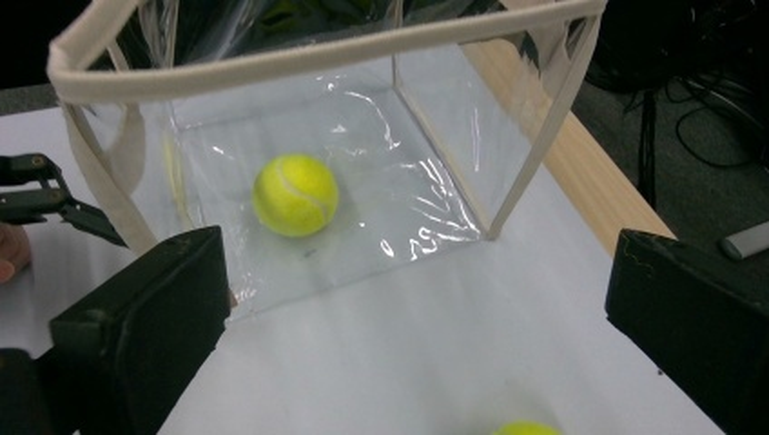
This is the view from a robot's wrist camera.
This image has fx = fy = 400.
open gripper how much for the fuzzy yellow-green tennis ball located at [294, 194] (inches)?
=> 2.5
